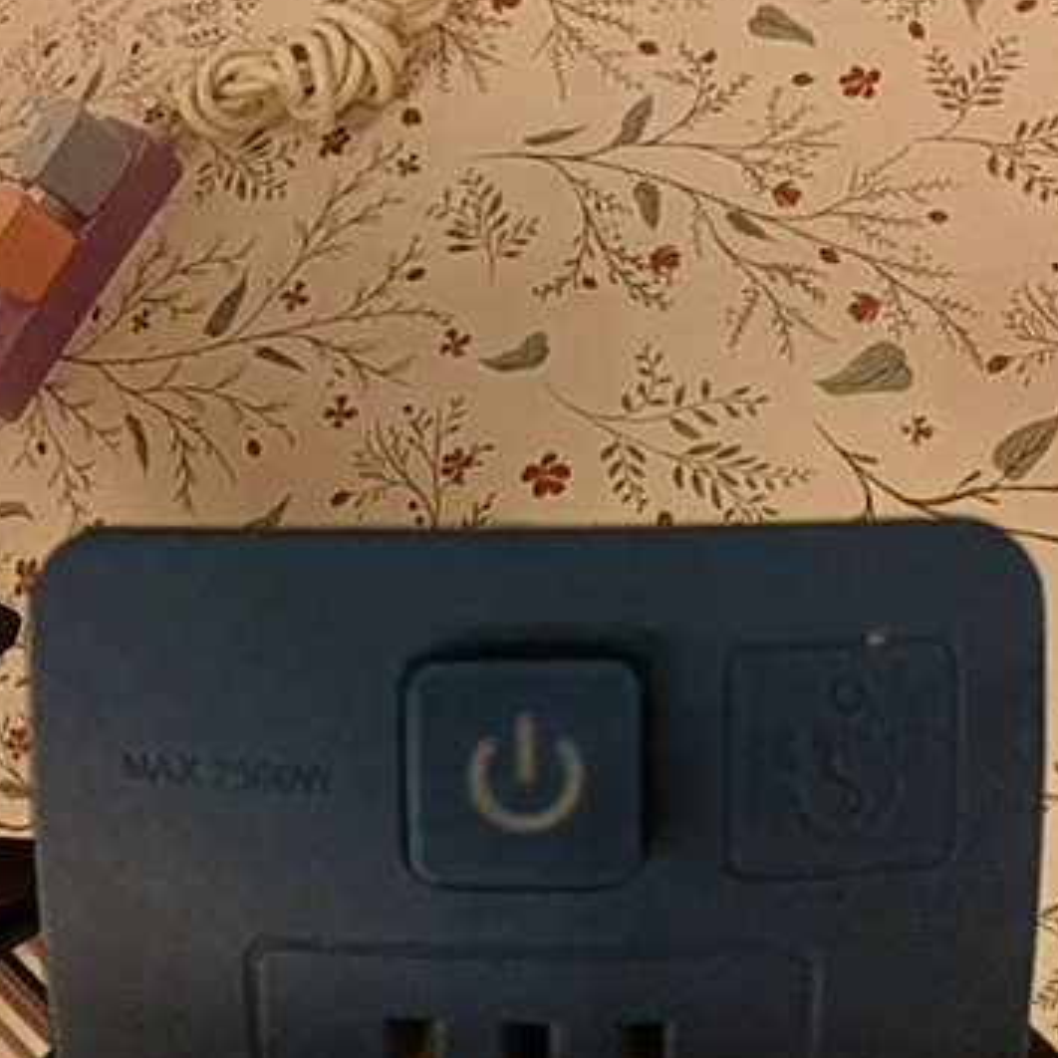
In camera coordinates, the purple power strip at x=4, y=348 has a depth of 17.6in.
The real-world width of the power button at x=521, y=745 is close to 0.5in.
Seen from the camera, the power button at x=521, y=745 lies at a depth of 2.0in.
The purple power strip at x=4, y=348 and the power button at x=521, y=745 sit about 18.7in from each other.
